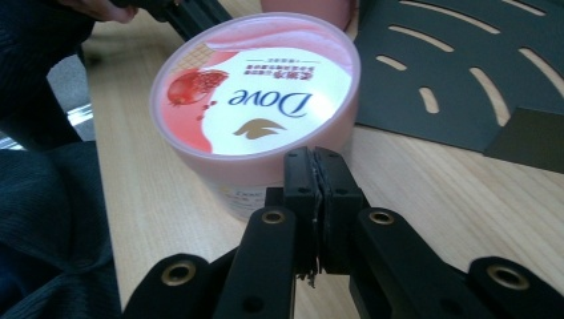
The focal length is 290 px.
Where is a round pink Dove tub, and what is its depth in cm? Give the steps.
Pixel: (253, 91)
Opposite edges: (181, 156), (345, 35)
Span in the image = √((345 − 181)² + (156 − 35)²) = 204 px
Real span ≈ 9.0 cm
Distance from the camera = focal length × real span ÷ span in the image = 290 × 9.0 ÷ 204 = 12.8 cm
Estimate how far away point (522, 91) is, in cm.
18.6
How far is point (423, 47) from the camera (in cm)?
22.3
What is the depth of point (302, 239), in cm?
7.8
